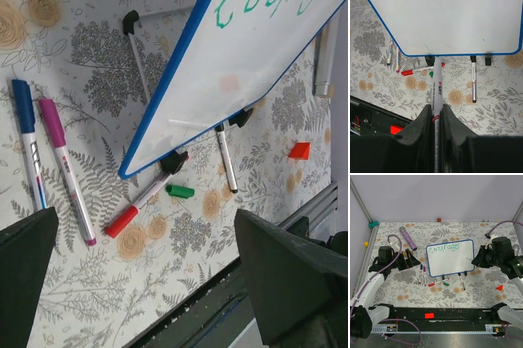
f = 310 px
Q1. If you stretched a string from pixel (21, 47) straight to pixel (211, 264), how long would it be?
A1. 364mm

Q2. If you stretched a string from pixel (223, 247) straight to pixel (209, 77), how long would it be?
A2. 294mm

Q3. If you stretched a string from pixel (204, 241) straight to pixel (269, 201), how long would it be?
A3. 193mm

